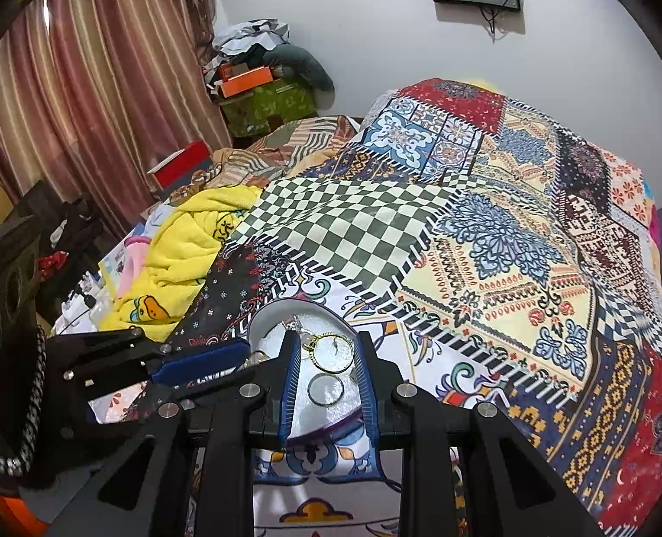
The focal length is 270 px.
Work out how far pixel 397,73 is from the camera's viewpoint.
Looks like 1101 millimeters.
Which is the more distant of pixel 537,165 and pixel 385,293?
The farther one is pixel 537,165.
Of the two, pixel 225,123 and pixel 194,339, which is closest to the camera?
Going with pixel 194,339.
How far apart, point to point, are pixel 342,151 and pixel 537,165?
Around 383 millimeters, point to point.
How far away does pixel 373,167 sit from the point where this was shot?
434 millimeters or so.
From the camera, how far is pixel 342,151?
Looks like 450 millimeters.
Give me the direct distance from pixel 225,123 to pixel 397,73.
It comes to 1107 millimeters.
